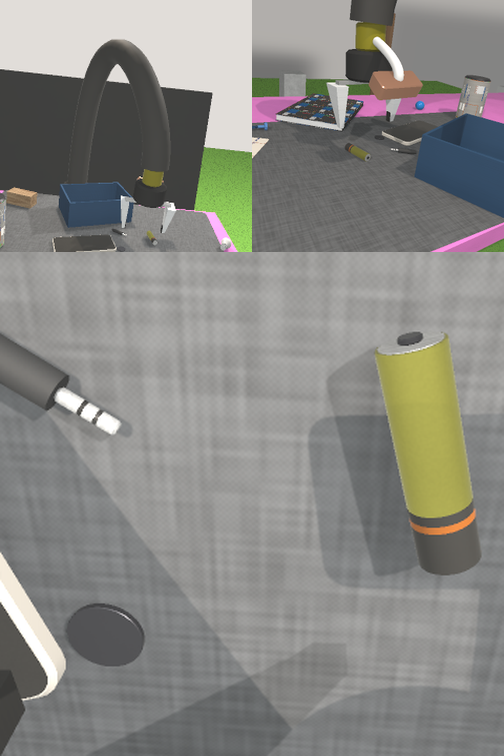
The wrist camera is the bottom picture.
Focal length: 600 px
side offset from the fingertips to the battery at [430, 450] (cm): right: 3
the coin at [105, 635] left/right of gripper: left
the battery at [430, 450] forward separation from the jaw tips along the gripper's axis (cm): 3
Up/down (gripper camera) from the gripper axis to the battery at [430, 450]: up
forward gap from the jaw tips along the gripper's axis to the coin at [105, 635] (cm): 4
